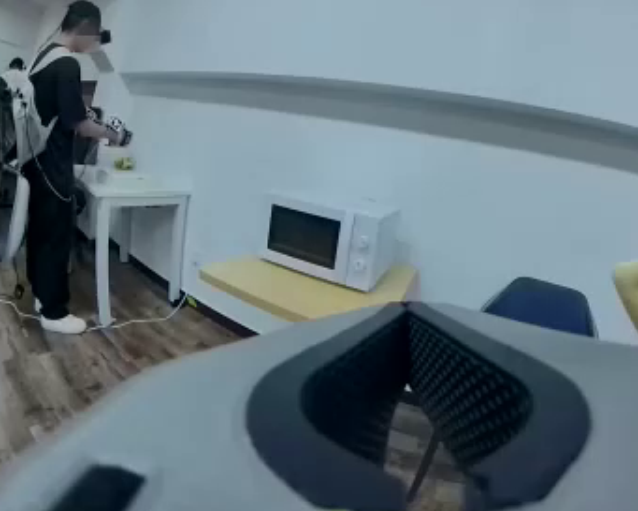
The estimated depth of the microwave at 330,240 from the camera is 0.932 metres.
Between the spot at 517,23 and the spot at 408,330, the more distant from the lens is the spot at 517,23.
From the lens, the spot at 167,321 is about 1.847 metres away.
